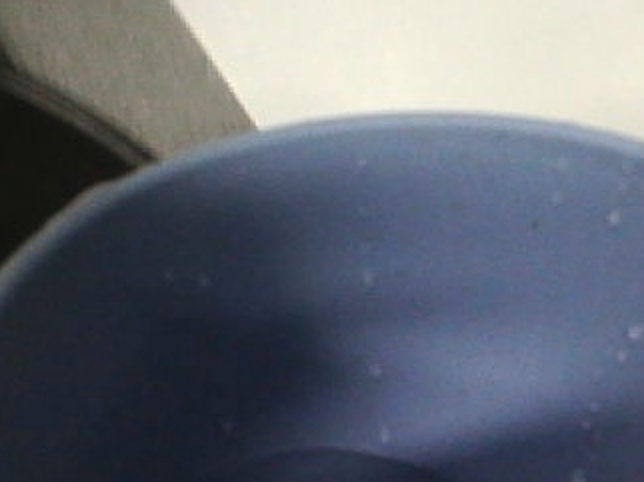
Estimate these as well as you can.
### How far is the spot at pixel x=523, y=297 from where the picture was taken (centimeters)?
Close to 11 centimeters.

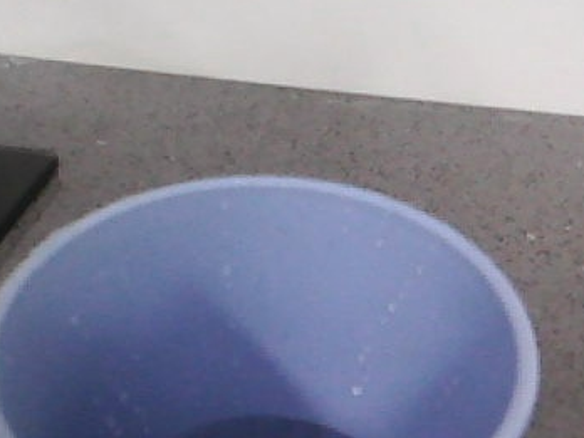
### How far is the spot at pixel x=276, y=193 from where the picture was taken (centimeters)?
Close to 16 centimeters.

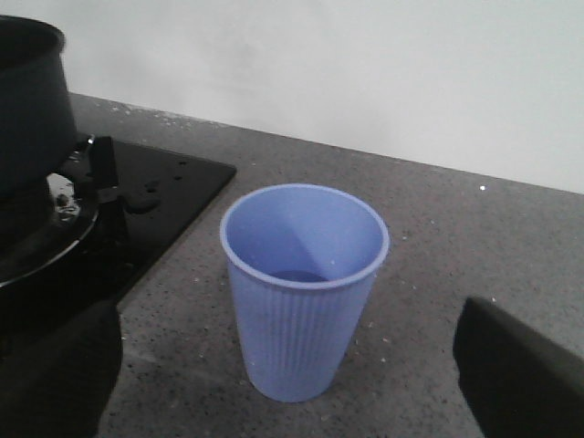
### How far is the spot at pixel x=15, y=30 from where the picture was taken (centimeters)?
Close to 33 centimeters.

